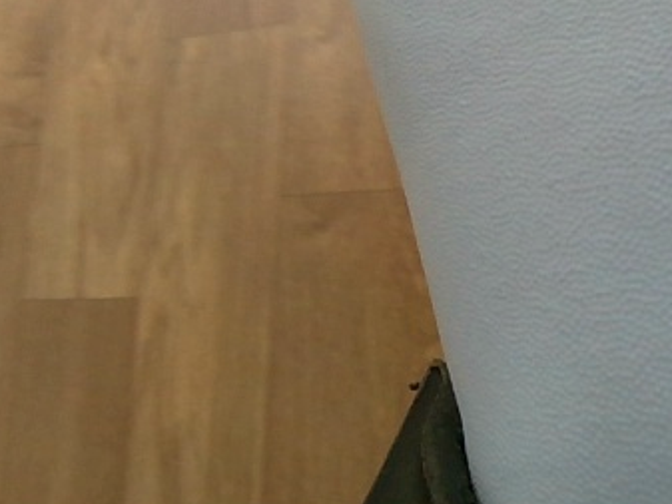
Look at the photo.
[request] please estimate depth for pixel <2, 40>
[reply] 0.696 m.
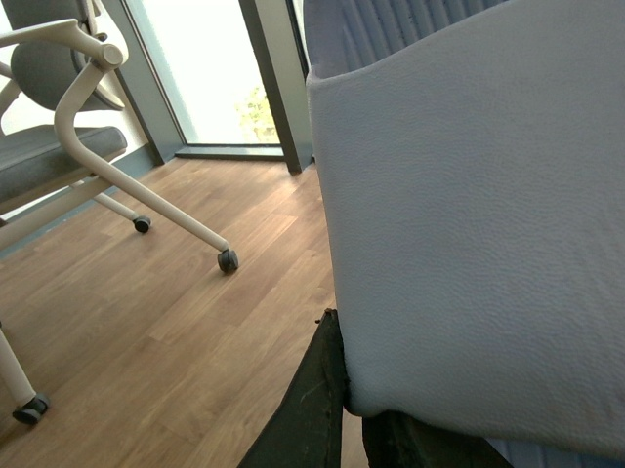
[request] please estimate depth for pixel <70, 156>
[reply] 0.727 m.
